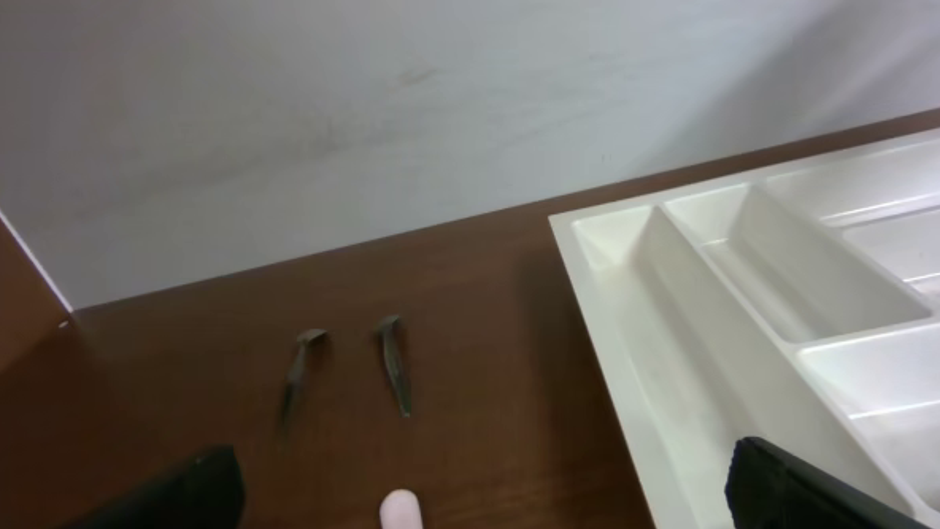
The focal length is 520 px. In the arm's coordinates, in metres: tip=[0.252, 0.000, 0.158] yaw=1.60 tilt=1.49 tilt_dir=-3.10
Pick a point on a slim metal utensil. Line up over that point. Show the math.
Slim metal utensil: pixel (386, 326)
Going straight down, the gripper lands: below the image
Offset right in the image ≈ -0.127 m
Offset up in the image ≈ 0.308 m
Image right, in the arm's axes = (cos(yaw), sin(yaw)) = (cos(1.60), sin(1.60)) = (-0.029, 1.000)
Image up, in the arm's axes = (-sin(yaw), cos(yaw)) = (-1.000, -0.029)
Move = offset right × image right + offset up × image up = -0.127 × (-0.029, 1.000) + 0.308 × (-1.000, -0.029) = (-0.304, -0.136) m
New position = tip + move = (0.252, 0.000) + (-0.304, -0.136) = (-0.052, -0.136) m
Distance to move = √((-0.304)² + (-0.136)²) = 0.333 m
Lined up before moving (within 0.02 m)? 0.333 ≥ 0.02, so no
